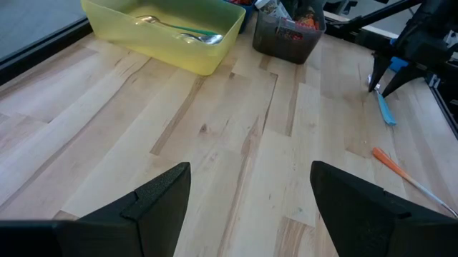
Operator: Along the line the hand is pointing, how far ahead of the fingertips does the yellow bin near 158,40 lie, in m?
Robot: 0.316 meters
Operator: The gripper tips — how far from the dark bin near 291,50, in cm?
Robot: 43.2 centimeters
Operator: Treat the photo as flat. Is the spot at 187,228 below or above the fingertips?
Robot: below
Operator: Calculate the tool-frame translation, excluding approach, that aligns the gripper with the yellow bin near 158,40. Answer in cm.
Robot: 13.2 centimeters to the left, then 6.6 centimeters up
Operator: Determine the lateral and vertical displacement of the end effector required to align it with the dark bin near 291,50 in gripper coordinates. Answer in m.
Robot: 0.114 meters to the right, then 0.049 meters up
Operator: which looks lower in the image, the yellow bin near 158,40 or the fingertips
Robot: the fingertips
